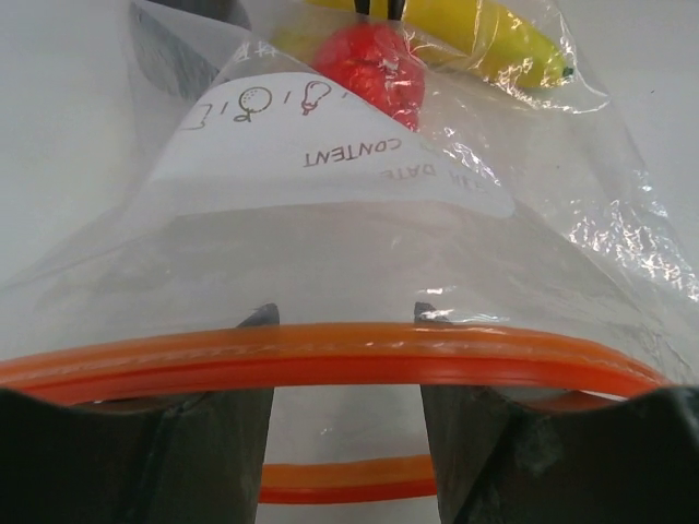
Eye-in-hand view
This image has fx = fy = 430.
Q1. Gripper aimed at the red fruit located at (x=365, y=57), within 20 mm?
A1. no

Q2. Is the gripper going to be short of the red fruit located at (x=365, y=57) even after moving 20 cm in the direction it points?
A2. no

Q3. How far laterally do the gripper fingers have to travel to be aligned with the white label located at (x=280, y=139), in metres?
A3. left by 0.020

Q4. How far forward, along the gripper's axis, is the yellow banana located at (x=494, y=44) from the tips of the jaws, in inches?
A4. 5.3

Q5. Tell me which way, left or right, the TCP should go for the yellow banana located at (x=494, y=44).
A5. right

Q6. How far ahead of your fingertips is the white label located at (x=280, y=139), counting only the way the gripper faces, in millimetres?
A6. 29

